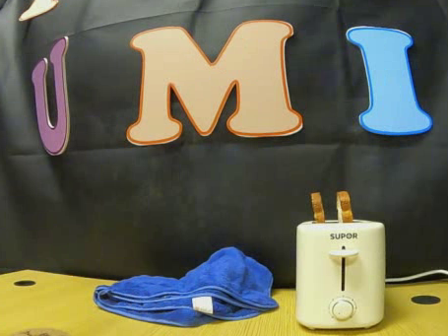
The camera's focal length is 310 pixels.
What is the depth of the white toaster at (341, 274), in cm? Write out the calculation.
Actual span ≈ 13.3 cm
Opposite edges: (295, 274), (385, 274)
Apparent span = 385 - 295 = 90 px
Distance = focal length × actual span / apparent span = 310 × 13.3 / 90 = 45.8 cm
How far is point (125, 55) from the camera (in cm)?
64.9
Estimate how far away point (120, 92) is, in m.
0.659
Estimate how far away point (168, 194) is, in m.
0.696
